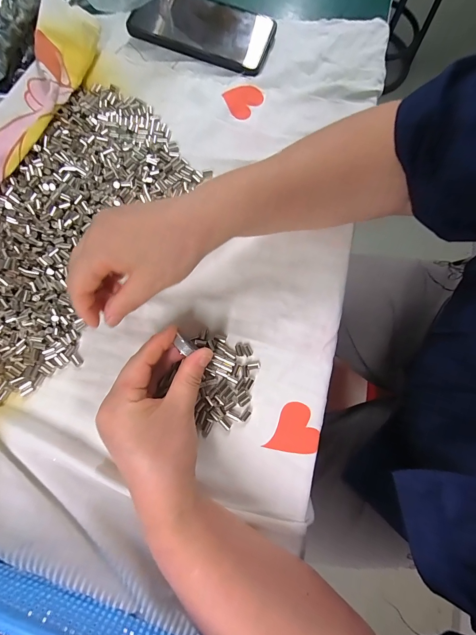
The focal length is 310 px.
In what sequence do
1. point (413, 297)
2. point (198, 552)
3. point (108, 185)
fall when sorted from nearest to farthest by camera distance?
1. point (198, 552)
2. point (108, 185)
3. point (413, 297)

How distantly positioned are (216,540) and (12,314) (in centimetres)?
25.2

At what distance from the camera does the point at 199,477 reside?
0.250m

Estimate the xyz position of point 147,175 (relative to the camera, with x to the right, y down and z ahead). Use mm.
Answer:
(-94, -144, 313)

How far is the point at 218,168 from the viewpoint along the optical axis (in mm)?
327

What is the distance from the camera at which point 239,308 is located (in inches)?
11.35

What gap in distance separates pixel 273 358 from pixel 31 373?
21.7 cm

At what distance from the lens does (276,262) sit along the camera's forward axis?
29.8cm

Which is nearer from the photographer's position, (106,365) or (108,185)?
(106,365)

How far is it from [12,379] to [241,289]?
22.0 centimetres

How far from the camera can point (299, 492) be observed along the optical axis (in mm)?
256

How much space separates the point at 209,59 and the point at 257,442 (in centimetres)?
41.9

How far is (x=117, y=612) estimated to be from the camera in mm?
212

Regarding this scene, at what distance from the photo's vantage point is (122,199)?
11.92 inches

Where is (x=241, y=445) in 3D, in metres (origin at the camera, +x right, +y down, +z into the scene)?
(0.002, 0.110, 0.262)

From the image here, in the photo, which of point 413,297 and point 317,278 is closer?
point 317,278

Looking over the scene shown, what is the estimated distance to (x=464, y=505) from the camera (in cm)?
20.2

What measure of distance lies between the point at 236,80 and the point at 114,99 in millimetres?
139

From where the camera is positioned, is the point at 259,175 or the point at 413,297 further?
the point at 413,297

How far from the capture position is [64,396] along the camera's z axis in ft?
0.860

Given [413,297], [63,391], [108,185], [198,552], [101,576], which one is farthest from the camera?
[413,297]

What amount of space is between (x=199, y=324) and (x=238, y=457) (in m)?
0.120

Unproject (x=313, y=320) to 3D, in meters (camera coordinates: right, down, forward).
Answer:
(0.069, 0.003, 0.291)
